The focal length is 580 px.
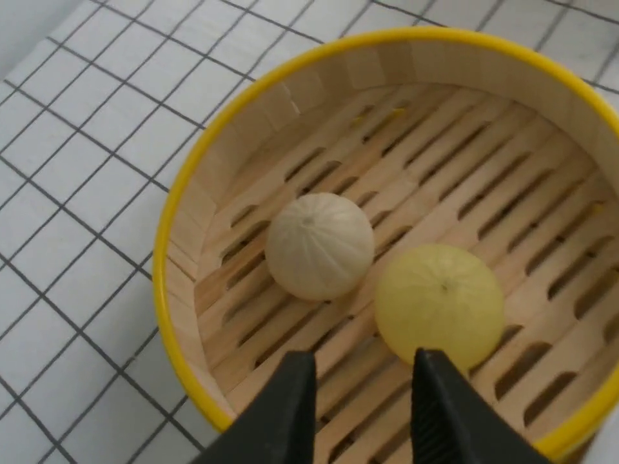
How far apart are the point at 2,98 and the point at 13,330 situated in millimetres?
198

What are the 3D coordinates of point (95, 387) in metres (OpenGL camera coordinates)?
(-0.126, -0.093, -0.353)

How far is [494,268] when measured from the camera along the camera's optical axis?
0.29 meters

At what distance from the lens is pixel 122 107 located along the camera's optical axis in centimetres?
46.4

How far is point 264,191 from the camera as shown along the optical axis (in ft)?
1.08

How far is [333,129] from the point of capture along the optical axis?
0.33 metres

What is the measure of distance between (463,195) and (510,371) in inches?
3.71

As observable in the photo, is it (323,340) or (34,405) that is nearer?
(323,340)

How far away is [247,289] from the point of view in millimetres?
311

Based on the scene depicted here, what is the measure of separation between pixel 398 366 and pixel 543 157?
0.13 metres

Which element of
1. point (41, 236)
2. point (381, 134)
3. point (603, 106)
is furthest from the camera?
point (41, 236)

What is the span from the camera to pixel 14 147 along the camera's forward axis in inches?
18.57

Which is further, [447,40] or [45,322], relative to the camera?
[45,322]

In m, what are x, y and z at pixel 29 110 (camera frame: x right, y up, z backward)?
(-0.224, 0.098, -0.484)

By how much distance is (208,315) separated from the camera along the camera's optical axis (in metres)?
0.30

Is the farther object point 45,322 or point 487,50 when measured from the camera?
point 45,322

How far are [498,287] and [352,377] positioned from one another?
0.08m

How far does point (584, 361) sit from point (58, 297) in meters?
0.32

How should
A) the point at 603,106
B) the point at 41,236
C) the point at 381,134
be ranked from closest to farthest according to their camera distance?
the point at 603,106 → the point at 381,134 → the point at 41,236

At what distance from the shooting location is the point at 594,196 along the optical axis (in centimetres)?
27.5

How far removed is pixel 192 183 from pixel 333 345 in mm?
115

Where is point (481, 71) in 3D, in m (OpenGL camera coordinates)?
(0.089, 0.083, -0.300)

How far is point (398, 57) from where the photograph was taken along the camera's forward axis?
1.018ft
